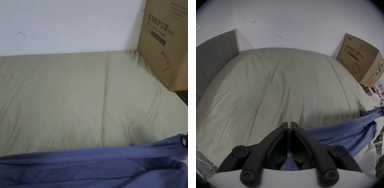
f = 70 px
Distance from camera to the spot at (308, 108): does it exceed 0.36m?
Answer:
no
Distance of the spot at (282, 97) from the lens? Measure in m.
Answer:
0.305m
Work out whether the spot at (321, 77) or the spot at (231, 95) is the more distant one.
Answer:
the spot at (321, 77)
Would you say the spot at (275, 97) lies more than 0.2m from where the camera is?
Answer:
yes
